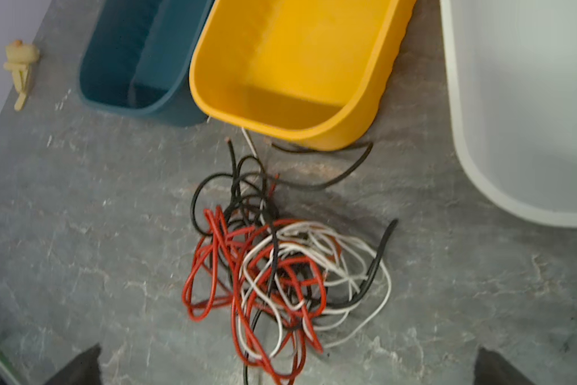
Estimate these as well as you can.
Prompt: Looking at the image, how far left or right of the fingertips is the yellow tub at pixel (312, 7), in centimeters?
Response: Approximately 2.9 centimeters right.

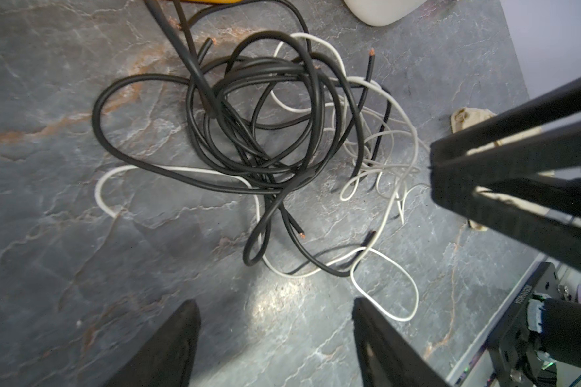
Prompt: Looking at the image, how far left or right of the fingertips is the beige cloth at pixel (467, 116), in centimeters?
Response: Approximately 22.3 centimeters right.

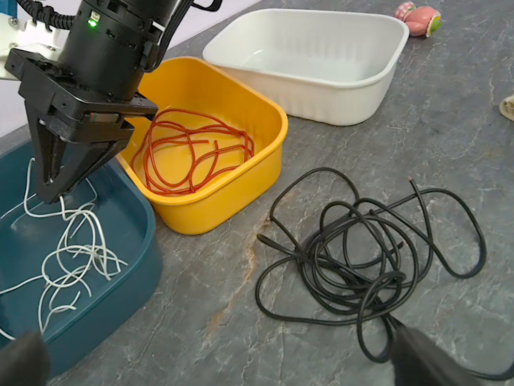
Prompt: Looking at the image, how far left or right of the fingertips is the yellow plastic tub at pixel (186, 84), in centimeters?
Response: Approximately 3.0 centimeters left.

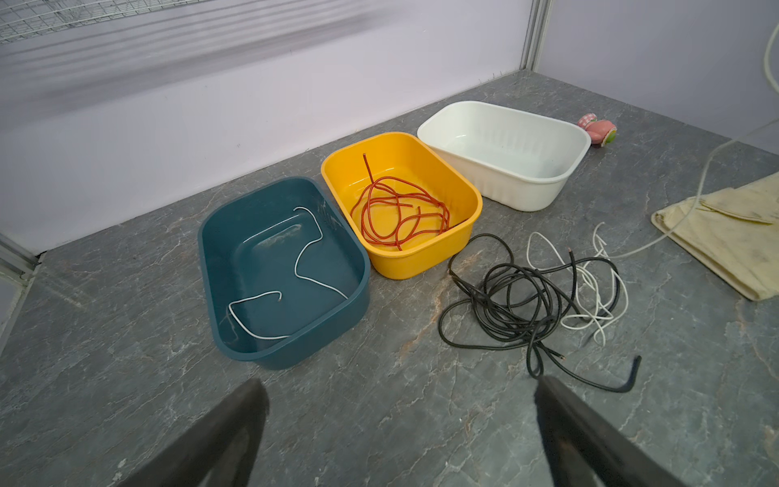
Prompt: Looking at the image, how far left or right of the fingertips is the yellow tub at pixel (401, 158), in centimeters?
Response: Approximately 1.9 centimeters right.

